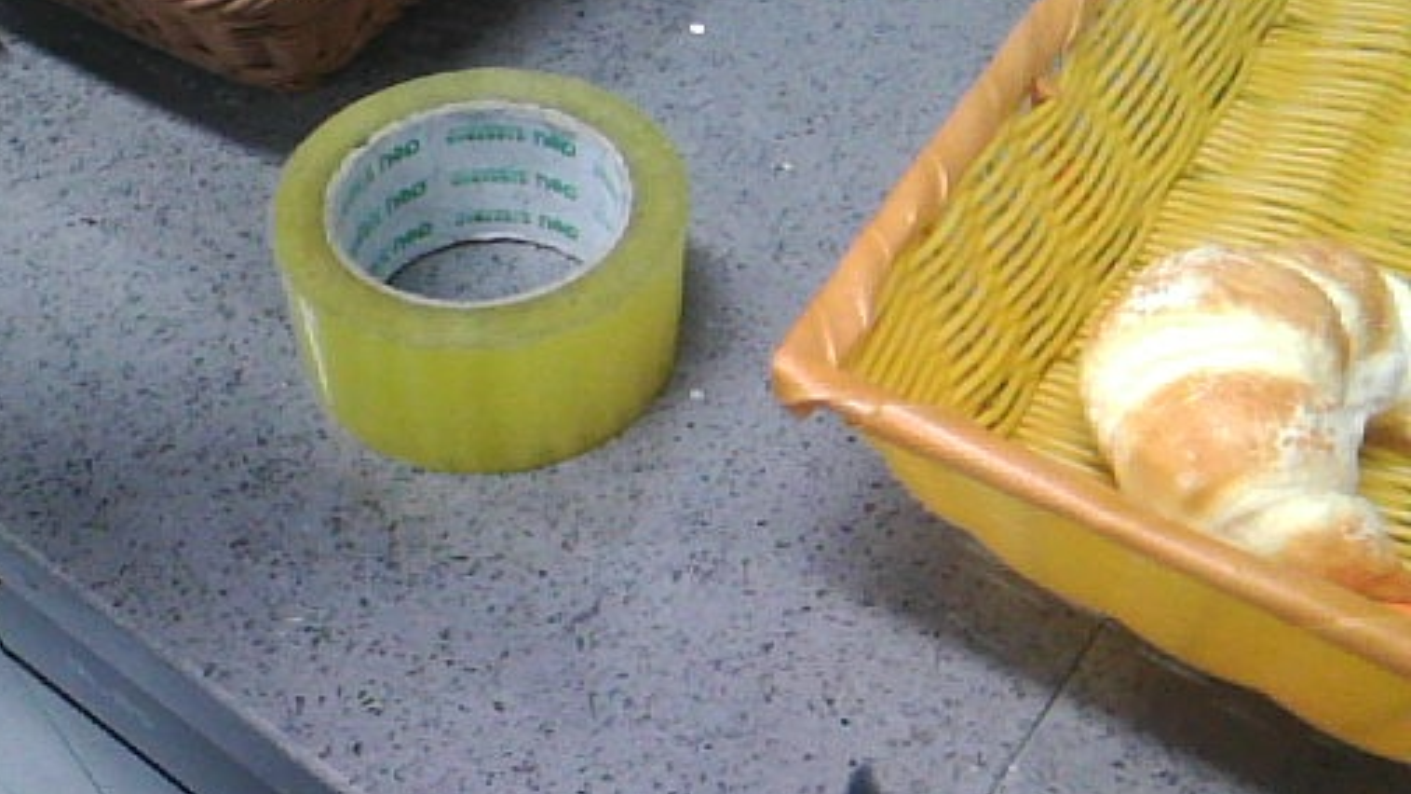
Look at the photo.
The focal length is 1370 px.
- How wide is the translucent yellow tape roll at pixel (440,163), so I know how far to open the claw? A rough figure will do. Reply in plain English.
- About 10 cm.
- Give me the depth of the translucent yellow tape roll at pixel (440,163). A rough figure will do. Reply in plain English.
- It's roughly 40 cm from the lens.
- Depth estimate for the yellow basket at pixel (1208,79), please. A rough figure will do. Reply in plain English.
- About 42 cm.
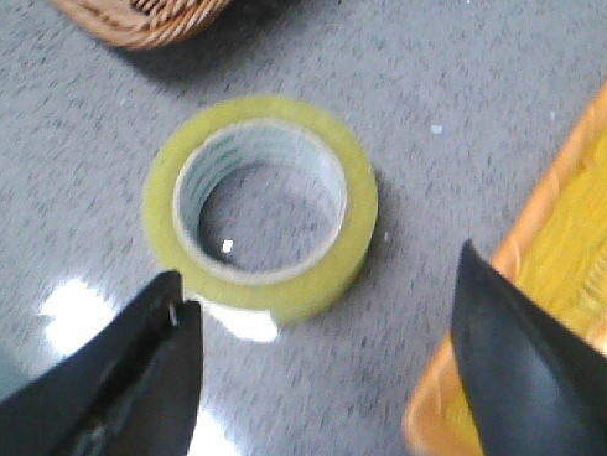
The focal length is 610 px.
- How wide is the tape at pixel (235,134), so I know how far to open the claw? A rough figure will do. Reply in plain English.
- About 11 cm.
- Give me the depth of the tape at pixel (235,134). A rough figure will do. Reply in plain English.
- It's roughly 31 cm from the lens.
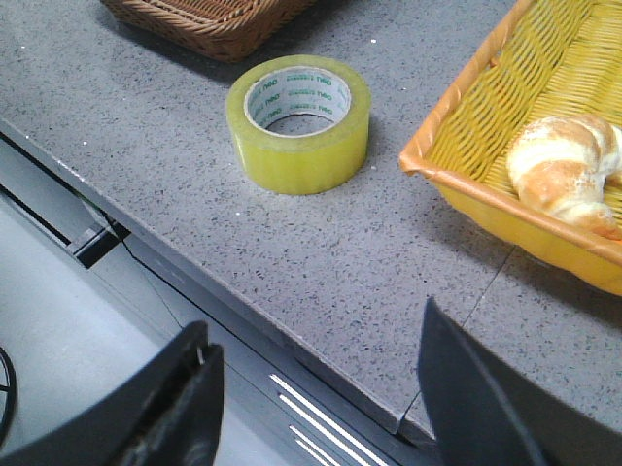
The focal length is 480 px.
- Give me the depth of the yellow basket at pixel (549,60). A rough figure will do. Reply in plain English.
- It's roughly 42 cm from the lens.
